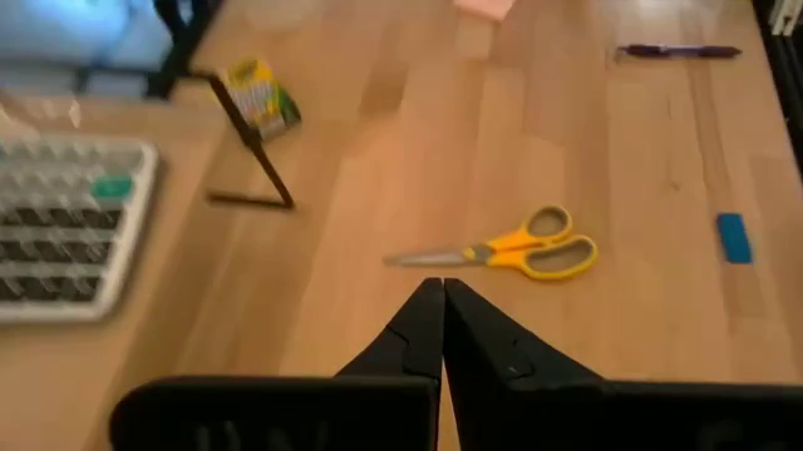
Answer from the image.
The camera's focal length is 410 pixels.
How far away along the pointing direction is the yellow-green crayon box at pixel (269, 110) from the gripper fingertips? 36.9 cm
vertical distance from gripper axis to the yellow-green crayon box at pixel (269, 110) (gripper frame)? up: 2.6 cm
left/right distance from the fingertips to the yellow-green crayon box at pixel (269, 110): left: 16.2 cm
